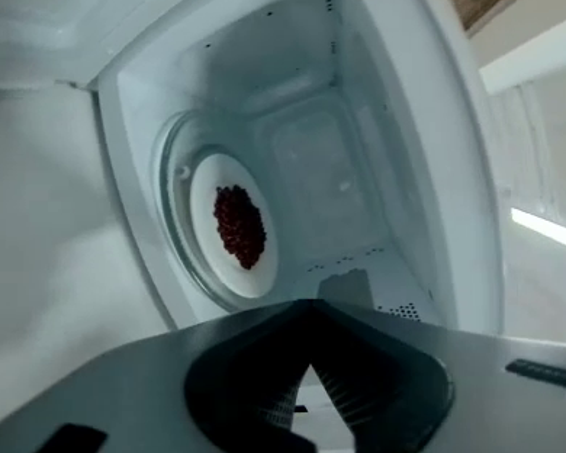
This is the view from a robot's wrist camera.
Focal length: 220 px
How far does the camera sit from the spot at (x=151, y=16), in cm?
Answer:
10 cm
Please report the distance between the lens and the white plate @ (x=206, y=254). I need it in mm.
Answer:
186 mm
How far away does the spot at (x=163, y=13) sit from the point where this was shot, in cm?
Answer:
10 cm
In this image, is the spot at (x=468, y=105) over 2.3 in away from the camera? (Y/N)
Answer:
Y
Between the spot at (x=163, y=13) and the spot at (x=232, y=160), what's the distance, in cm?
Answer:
18 cm
